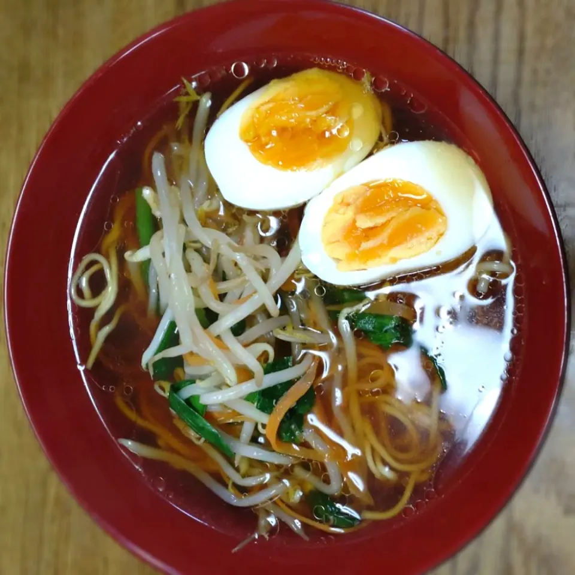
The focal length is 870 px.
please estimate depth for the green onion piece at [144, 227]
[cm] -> 26.5 cm.
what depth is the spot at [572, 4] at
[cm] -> 25.5 cm.
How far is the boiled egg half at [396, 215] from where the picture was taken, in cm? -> 24.2 cm.
